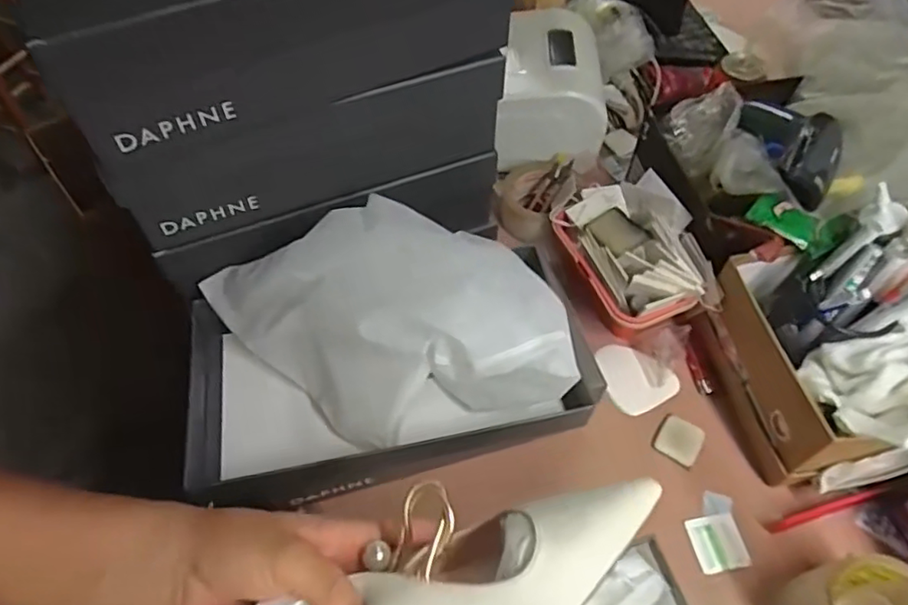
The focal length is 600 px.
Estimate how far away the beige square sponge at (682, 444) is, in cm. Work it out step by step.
Edges: (657, 428), (700, 452)
True size ≈ 4.6 cm
Size in the image = √((700 − 657)² + (452 − 428)²) = 49 px
Depth = focal length × true size ÷ size in the image = 600 × 4.6 ÷ 49 = 56.3 cm
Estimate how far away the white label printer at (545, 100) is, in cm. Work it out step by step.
Edges: (549, 8), (549, 161)
True size ≈ 18.8 cm
Size in the image = 161 − 8 = 153 px
Depth = focal length × true size ÷ size in the image = 600 × 18.8 ÷ 153 = 73.7 cm
